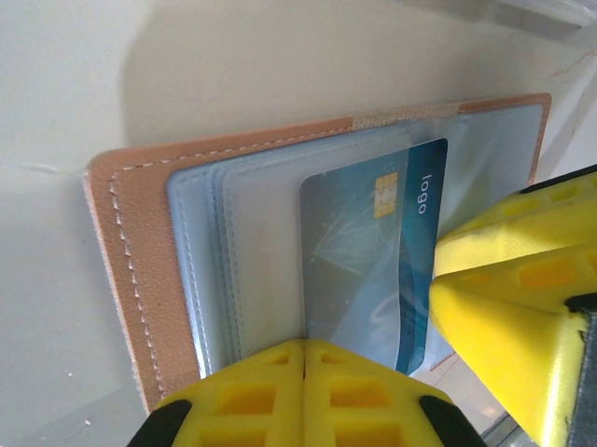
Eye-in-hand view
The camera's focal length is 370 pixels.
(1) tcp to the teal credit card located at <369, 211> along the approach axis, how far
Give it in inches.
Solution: Around 0.6 in
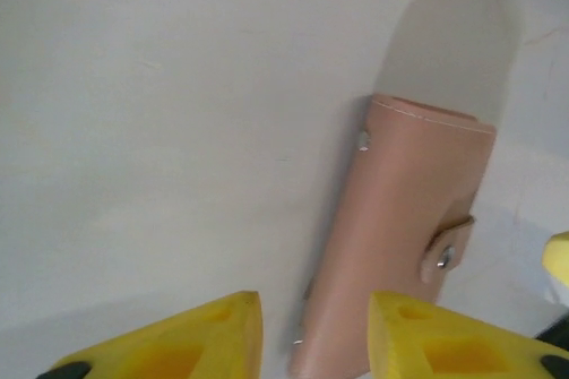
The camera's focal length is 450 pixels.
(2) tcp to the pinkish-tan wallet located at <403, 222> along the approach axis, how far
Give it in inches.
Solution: Around 2.2 in
